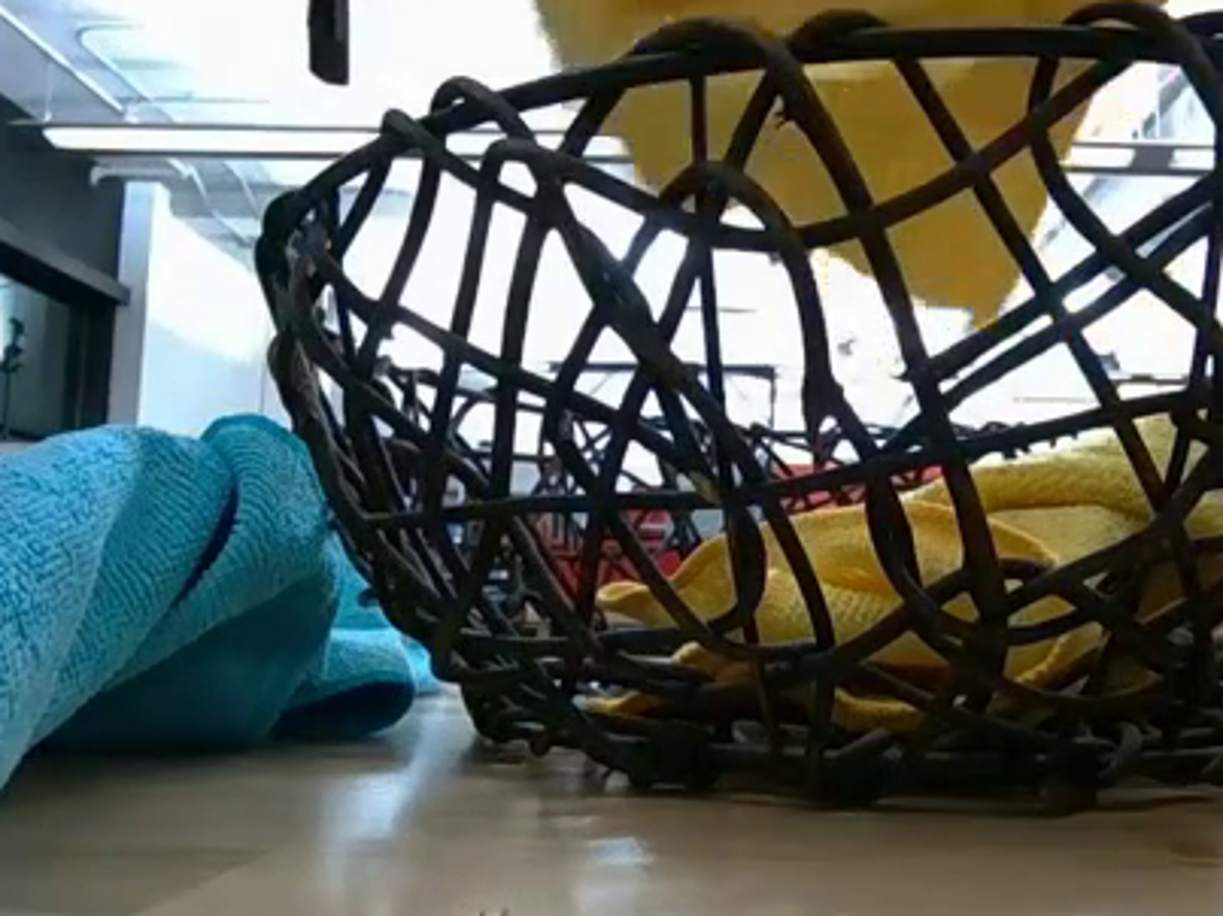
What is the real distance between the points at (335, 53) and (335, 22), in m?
0.02
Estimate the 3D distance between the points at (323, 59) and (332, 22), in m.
0.02
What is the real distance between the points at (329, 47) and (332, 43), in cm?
0.3
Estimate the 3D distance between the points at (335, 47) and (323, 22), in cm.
1.4
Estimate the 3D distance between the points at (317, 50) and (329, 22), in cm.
1.8
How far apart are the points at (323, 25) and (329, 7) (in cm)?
2.7
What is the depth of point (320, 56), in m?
0.52
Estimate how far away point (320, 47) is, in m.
0.52
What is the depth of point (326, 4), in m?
0.53
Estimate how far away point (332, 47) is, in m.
0.52
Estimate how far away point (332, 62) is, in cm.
52.7
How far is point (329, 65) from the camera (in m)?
0.53
